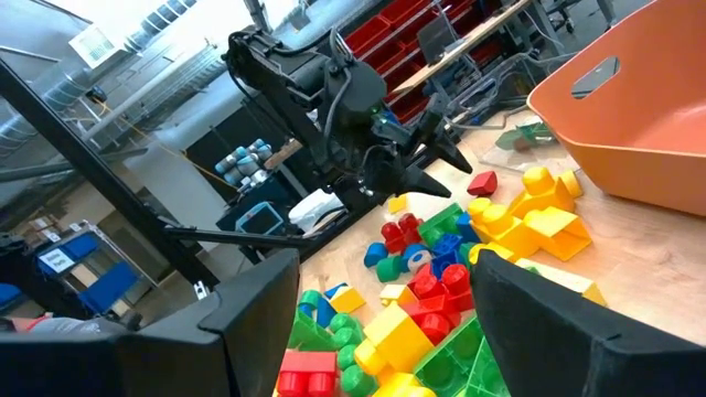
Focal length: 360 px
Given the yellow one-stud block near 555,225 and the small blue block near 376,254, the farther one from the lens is the small blue block.
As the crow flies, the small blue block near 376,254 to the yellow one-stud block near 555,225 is 27.6 centimeters.
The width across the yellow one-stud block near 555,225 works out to 4.2 centimeters.
